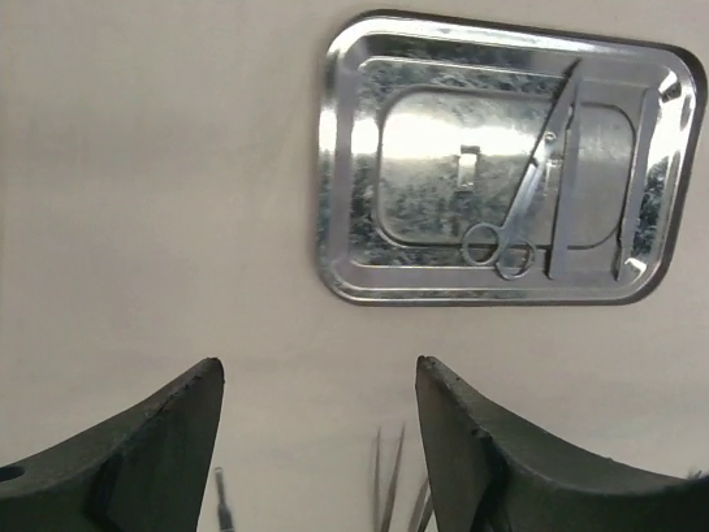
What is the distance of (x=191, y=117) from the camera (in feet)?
0.889

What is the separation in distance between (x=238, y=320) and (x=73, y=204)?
0.109 m

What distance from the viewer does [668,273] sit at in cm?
35.7

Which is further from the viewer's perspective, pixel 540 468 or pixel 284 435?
pixel 284 435

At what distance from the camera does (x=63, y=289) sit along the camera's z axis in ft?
0.910

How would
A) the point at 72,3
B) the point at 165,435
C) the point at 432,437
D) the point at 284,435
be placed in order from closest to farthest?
the point at 165,435 < the point at 432,437 < the point at 72,3 < the point at 284,435

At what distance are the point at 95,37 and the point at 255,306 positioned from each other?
163 millimetres

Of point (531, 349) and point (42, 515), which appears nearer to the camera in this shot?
point (42, 515)

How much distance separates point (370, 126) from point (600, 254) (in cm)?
17.9

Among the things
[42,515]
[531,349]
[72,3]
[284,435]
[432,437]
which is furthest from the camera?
[531,349]

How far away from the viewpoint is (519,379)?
352 mm

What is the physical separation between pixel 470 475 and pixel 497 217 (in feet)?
0.826

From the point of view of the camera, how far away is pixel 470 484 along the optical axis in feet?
0.289

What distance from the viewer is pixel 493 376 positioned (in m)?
0.347

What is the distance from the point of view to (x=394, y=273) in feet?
1.028

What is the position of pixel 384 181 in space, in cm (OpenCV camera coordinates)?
(1.7, -4.9, 29.9)

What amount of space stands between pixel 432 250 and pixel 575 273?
0.341 feet

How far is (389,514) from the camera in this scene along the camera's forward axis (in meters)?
0.356

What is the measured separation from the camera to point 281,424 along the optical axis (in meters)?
0.323

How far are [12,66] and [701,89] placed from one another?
15.69 inches

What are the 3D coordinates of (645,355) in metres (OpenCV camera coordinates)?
(0.214, 0.066, 0.370)

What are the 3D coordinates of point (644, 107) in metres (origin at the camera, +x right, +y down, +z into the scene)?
(0.184, -0.100, 0.323)
